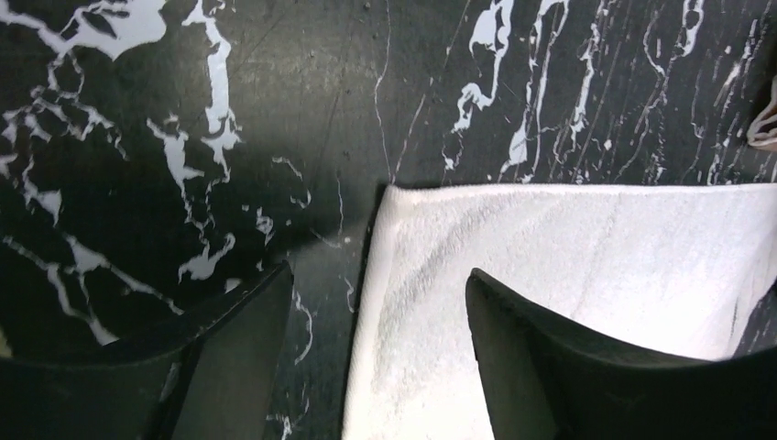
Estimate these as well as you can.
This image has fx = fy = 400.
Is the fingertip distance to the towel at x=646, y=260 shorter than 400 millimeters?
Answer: Yes
